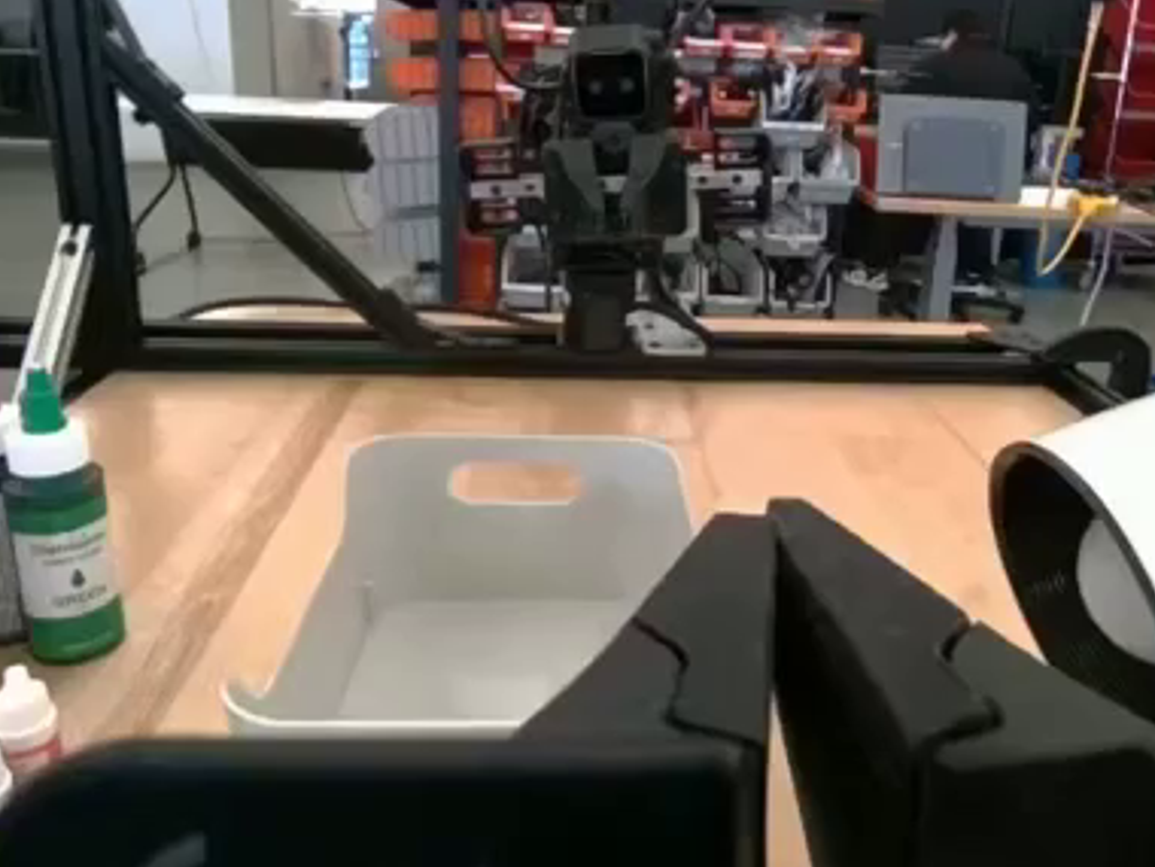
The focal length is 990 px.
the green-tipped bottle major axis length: 11.7 cm
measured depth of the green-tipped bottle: 37.0 cm
